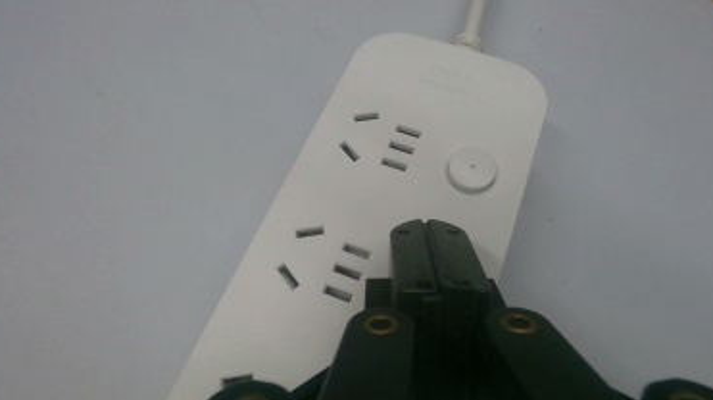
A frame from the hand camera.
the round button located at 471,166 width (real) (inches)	0.6
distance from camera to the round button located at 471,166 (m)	0.123
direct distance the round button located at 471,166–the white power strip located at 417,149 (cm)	1.7
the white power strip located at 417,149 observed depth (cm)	12.6
